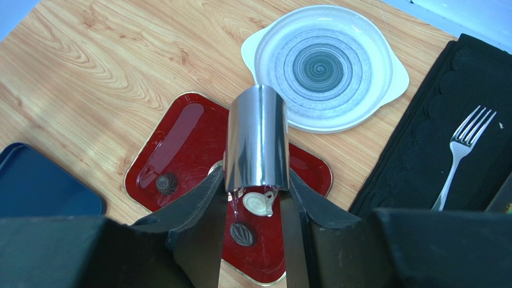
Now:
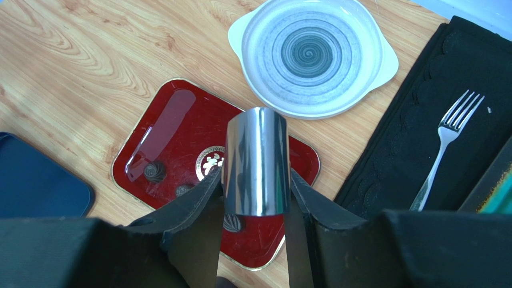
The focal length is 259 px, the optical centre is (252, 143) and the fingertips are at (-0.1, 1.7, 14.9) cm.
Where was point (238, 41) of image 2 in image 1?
[251, 56]
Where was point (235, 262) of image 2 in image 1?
[246, 276]
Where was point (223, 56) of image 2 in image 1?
[236, 71]
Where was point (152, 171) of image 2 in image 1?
[164, 183]
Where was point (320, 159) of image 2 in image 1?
[332, 172]
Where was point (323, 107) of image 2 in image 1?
[334, 121]
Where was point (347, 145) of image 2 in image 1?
[358, 159]
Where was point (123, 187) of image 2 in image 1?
[134, 198]
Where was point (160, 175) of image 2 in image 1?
[172, 187]
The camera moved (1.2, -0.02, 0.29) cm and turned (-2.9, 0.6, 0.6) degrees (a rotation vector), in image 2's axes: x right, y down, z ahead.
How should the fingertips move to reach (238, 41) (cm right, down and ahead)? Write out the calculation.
Match in image 1: (251, 56)
Lens distortion: small
With the camera's turn undone = (251, 56) rotated by (2.9, -0.6, -0.6) degrees = (247, 41)
Shift in x = 247 - 238 = 9 px, too small to triangulate
Depth by eye ~ 34.8 cm
Right of the camera = (x - centre x) * depth / focal length = (238 - 252) * 34.8 / 259 = -1.9 cm
Down from the camera = (y - centre y) * depth / focal length = (41 - 143) * 34.8 / 259 = -13.7 cm
From the fingertips = (right, down, depth) - fingertips = (-1.9, -13.7, 34.8) - (-0.1, 1.7, 14.9) = (-1.8, -15.4, 19.9) cm
Between the fingers? no
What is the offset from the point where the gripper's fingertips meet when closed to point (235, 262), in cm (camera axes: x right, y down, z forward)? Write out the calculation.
Match in image 1: (246, 276)
Lens distortion: small
With the camera's turn undone = (246, 276) rotated by (2.9, -0.6, -0.6) degrees = (245, 260)
Shift in x = 245 - 235 = 10 px
Pixels from centre = 245 - 252 = -7 px
Depth = (focal length * move right - pixels from centre * move ahead) / shift = (259 * 1.2 - (-7) * 0.29) / 10 = (310.8 - (-2.03)) / 10 = 312.83 / 10 = 31.3 cm
Right of the camera = (x - centre x) * depth / focal length = (235 - 252) * 31.3 / 259 = -2.1 cm
Down from the camera = (y - centre y) * depth / focal length = (262 - 143) * 31.3 / 259 = 14.4 cm
From the fingertips = (right, down, depth) - fingertips = (-2.1, 14.4, 31.3) - (-0.1, 1.7, 14.9) = (-2.0, 12.7, 16.4) cm
Between the fingers? no
